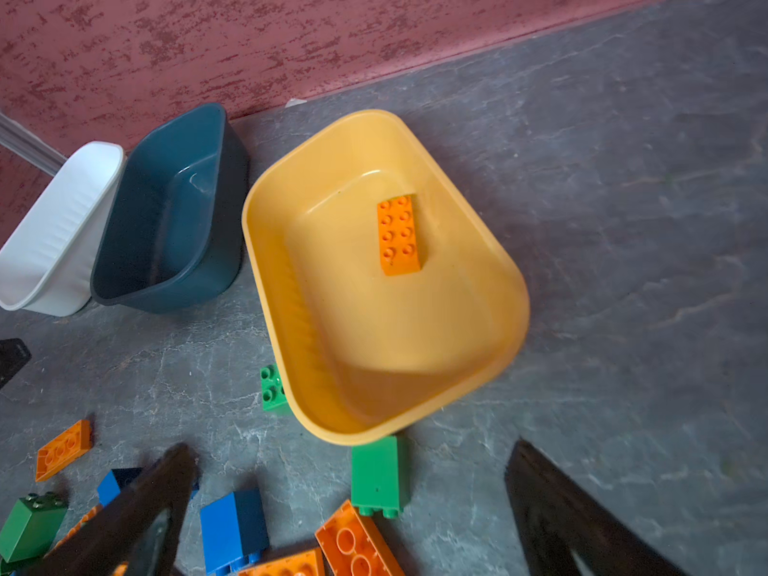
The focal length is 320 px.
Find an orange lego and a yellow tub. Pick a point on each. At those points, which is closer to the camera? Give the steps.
Orange lego: pixel (352, 543), depth ≈ 21.0 cm
Yellow tub: pixel (387, 344), depth ≈ 26.6 cm
Comparison: 21.0 < 26.6
Answer: orange lego
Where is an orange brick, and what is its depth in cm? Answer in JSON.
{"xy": [70, 445], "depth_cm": 34.6}
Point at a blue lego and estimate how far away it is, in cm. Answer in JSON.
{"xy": [234, 531], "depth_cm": 22.6}
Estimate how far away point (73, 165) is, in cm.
51.2
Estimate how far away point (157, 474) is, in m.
0.081
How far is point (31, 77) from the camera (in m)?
0.514
